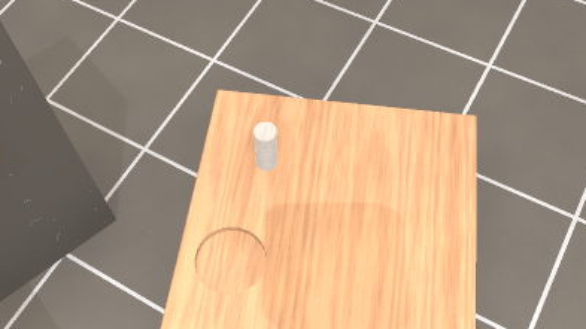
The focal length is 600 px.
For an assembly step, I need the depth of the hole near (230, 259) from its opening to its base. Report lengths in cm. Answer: 0.3
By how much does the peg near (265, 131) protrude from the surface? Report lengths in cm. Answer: 2.0
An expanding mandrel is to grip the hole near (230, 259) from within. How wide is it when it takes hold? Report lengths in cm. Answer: 2.4
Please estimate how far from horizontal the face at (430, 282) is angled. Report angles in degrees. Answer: 0
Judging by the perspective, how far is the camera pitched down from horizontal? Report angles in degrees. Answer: 59
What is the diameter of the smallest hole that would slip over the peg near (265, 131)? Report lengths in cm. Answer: 0.8
